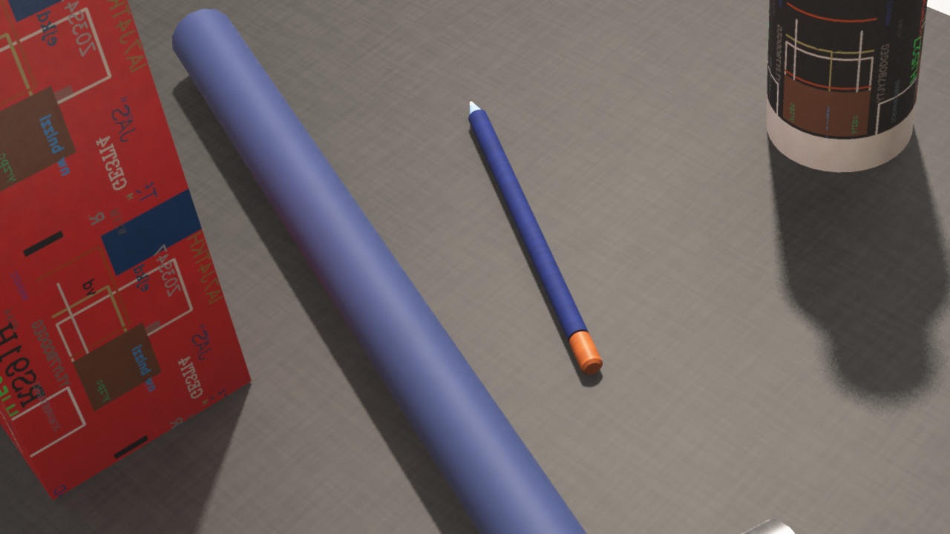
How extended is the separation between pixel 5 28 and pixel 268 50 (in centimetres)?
24.7

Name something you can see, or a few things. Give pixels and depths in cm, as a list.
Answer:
- pen [536, 243]: 52.5 cm

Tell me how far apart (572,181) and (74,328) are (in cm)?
18.7

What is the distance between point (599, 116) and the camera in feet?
1.892

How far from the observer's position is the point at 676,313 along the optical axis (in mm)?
506

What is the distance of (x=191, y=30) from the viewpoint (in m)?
0.599

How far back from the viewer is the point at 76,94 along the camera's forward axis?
40.5 cm

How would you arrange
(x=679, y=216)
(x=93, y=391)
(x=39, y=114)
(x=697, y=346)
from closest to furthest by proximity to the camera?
(x=39, y=114) < (x=93, y=391) < (x=697, y=346) < (x=679, y=216)

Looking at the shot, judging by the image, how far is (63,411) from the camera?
463 millimetres

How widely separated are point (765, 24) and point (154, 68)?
237mm

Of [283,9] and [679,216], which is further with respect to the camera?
[283,9]

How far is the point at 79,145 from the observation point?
0.414 m

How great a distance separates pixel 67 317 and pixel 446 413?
0.110m

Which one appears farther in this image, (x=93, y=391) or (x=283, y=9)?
(x=283, y=9)

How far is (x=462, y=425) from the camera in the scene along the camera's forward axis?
1.482 ft

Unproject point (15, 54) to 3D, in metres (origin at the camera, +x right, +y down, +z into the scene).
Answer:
(-0.112, -0.052, 0.388)

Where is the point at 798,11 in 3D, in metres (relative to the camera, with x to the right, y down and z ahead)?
(0.102, -0.081, 0.504)

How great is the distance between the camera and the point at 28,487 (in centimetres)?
48.6
